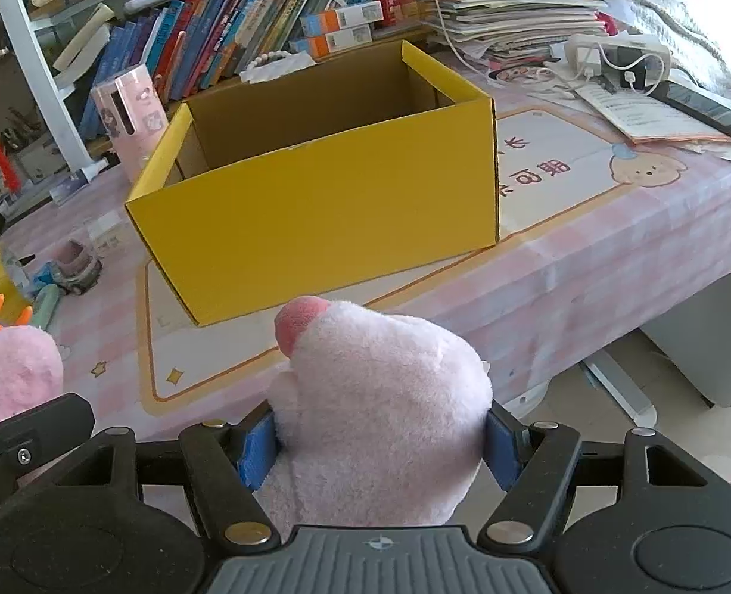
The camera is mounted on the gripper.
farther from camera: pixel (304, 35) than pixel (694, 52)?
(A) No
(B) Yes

(A) No

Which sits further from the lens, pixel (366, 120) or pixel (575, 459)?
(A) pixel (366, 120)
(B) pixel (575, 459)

(A) pixel (366, 120)

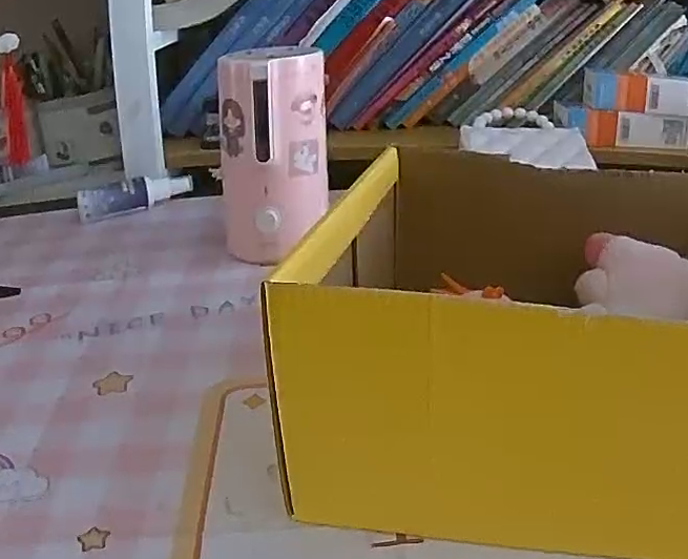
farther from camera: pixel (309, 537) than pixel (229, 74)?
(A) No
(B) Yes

(A) No

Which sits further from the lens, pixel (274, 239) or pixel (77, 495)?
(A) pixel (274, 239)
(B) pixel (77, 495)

(A) pixel (274, 239)

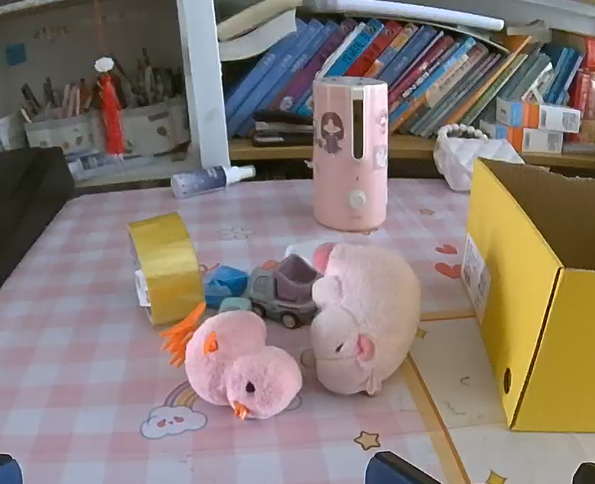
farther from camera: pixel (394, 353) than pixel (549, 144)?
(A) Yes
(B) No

(B) No

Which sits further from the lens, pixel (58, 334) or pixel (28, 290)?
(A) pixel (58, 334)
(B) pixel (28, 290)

(B) pixel (28, 290)

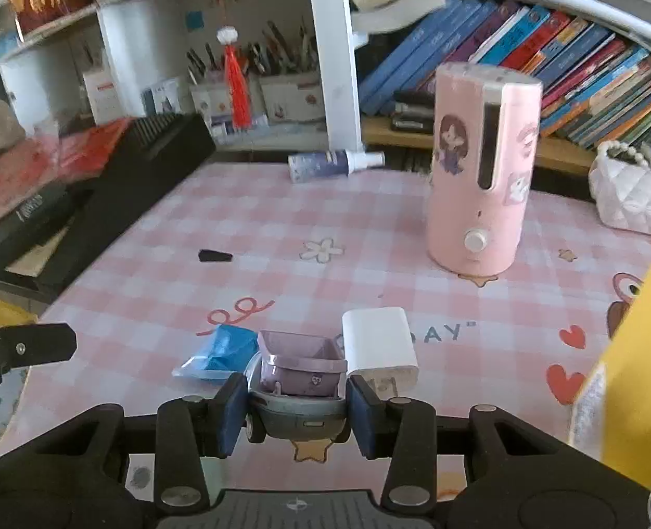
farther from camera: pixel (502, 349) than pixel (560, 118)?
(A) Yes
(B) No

(B) No

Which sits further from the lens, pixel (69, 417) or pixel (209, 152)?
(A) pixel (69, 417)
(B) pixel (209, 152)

(B) pixel (209, 152)

